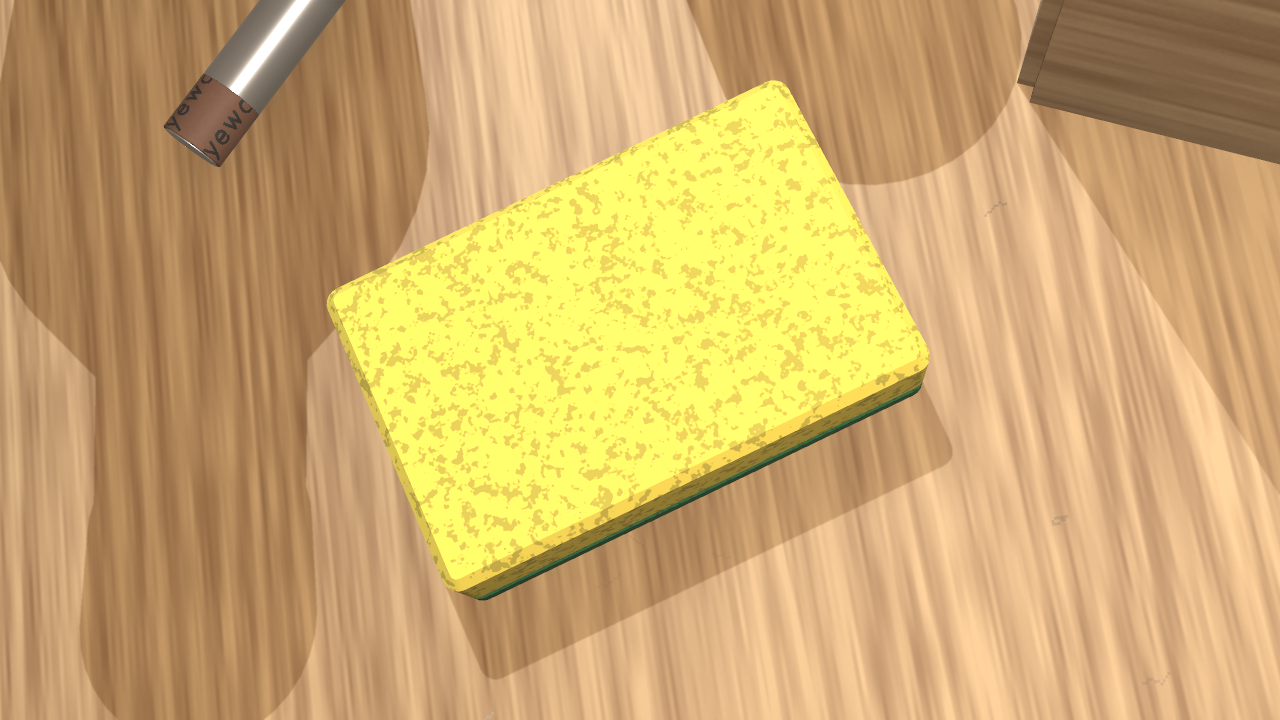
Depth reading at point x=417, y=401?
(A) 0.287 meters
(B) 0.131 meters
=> (A) 0.287 meters
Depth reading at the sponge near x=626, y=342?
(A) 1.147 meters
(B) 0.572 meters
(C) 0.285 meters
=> (C) 0.285 meters
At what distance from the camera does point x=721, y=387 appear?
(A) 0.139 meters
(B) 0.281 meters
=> (B) 0.281 meters
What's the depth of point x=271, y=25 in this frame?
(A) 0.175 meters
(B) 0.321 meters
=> (B) 0.321 meters
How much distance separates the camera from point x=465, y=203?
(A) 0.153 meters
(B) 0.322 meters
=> (B) 0.322 meters
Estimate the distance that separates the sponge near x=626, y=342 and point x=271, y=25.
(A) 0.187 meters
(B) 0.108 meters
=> (B) 0.108 meters
